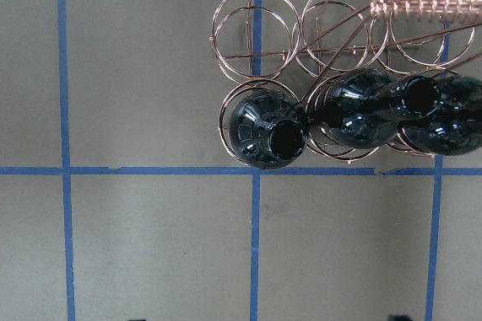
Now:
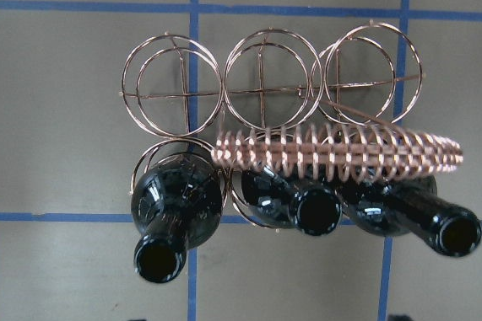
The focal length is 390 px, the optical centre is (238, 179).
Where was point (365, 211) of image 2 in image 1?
[437, 131]
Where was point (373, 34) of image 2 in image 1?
out of view
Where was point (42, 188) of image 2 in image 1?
[119, 143]
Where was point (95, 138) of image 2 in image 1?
[168, 96]
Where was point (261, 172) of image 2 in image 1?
[344, 96]
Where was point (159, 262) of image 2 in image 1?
[285, 142]
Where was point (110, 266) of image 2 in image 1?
[179, 216]
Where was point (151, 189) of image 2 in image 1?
[247, 114]
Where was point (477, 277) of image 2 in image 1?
out of view
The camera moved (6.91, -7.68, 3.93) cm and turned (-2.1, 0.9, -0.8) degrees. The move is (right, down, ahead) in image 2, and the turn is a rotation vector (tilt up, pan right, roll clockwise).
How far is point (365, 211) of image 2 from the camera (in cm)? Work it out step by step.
Match in image 1: (437, 131)
Lens distortion: small
With the camera's turn undone = (437, 131) rotated by (2.1, -0.9, 0.8) degrees = (431, 120)
Shift in y = 120 - 211 = -91 px
Pixels from centre = 120 - 179 = -59 px
Depth = (focal length · move down - pixels from centre · move ahead) / shift = (390 · (-7.68) - (-59) · 3.93) / (-91) = (-2995.2 - (-231.87)) / (-91) = -2763.33 / (-91) = 30.4 cm
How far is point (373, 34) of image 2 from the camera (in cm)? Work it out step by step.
Match in image 1: out of view, so can't triangulate
Depth ≈ 43.9 cm
